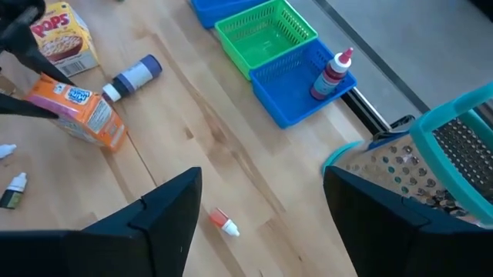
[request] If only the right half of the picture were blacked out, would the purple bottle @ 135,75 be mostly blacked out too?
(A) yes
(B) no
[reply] (B) no
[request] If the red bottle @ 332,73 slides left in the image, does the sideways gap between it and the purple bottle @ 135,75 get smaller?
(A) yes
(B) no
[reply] (A) yes
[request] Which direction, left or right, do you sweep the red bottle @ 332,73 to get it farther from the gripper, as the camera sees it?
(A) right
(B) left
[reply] (A) right
